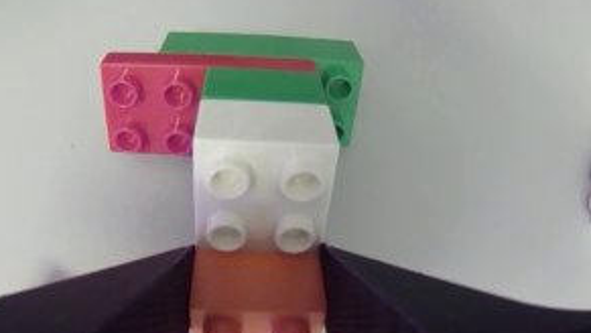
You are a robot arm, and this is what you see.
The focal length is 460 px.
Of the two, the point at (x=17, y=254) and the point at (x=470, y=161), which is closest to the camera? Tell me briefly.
The point at (x=17, y=254) is in front.
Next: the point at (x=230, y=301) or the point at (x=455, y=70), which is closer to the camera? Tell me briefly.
The point at (x=230, y=301).
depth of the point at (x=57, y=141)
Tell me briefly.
Maybe 6.1 inches.
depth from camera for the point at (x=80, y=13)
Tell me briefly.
That's 6.9 inches.
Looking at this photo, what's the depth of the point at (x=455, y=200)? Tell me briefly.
Roughly 6.6 inches from the viewpoint.
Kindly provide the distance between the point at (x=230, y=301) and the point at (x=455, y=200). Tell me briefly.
I'd say 4.0 inches.
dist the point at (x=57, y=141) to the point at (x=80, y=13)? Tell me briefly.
The distance is about 2.4 inches.
